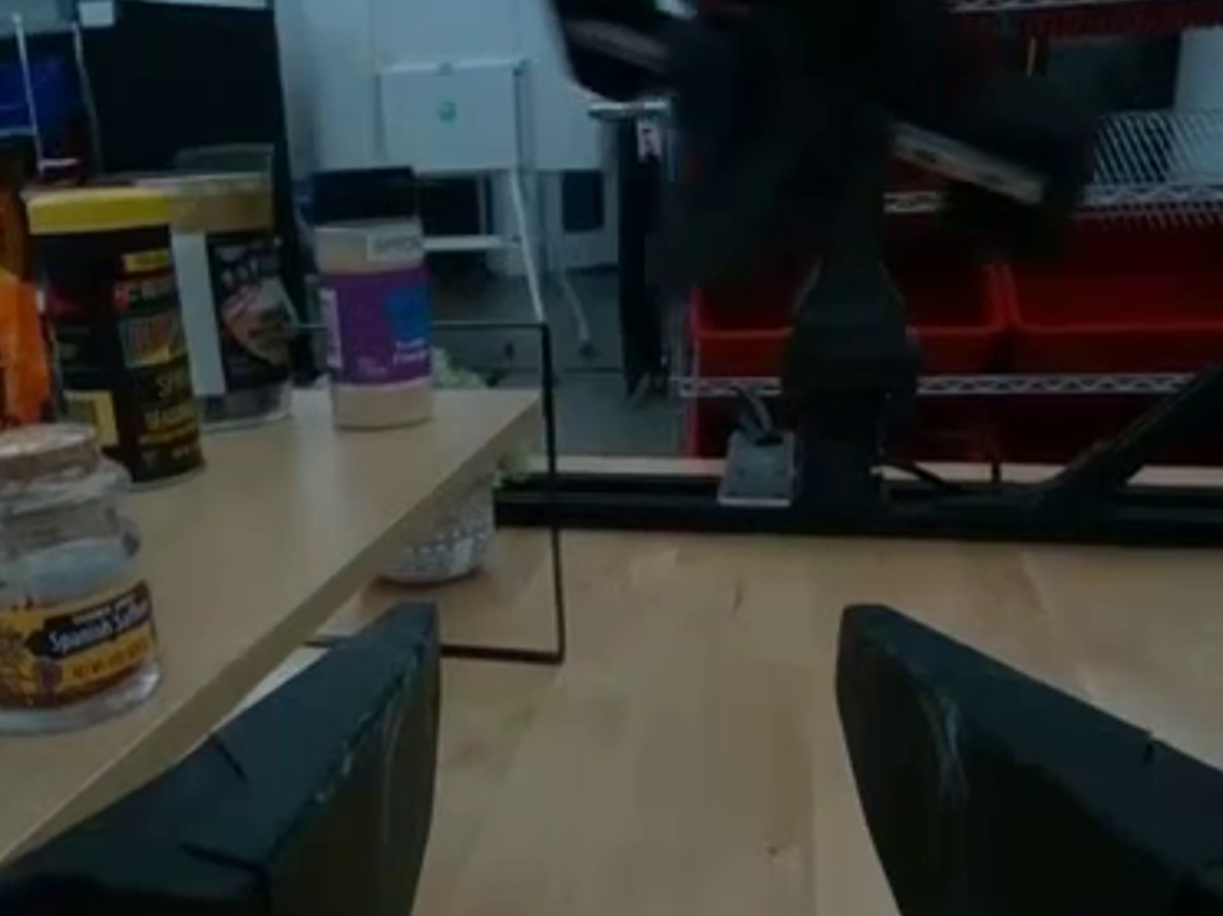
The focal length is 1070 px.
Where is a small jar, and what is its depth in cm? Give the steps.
Position in the image: (44, 577)
Edges: (18, 432), (72, 724)
Size in pixels = √((72 - 18)² + (724 - 432)²) = 297 px
True size ≈ 6.1 cm
Depth = focal length × true size / size in pixels = 1070 × 6.1 / 297 = 22.0 cm
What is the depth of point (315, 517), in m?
0.352
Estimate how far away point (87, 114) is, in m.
4.675
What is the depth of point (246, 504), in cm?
37.1
